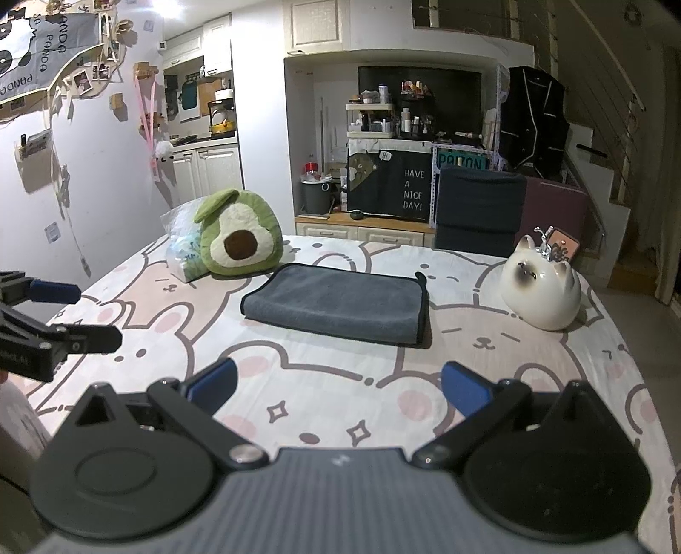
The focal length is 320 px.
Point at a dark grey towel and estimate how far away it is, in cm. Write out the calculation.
Pixel: (324, 301)
Endpoints: (245, 296), (427, 310)
Size in the image = √((427 − 245)² + (310 − 296)²) = 183 px
Physical size ≈ 31.0 cm
Distance = focal length × physical size ÷ size in the image = 320 × 31.0 ÷ 183 = 54.2 cm
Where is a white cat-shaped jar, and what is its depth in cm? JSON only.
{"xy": [542, 291], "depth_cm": 44.8}
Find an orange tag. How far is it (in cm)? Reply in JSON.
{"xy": [564, 247], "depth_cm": 46.3}
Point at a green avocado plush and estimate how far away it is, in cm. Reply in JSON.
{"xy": [242, 241], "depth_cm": 62.6}
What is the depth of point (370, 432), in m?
0.340
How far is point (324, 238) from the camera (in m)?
0.804
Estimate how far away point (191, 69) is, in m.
2.304
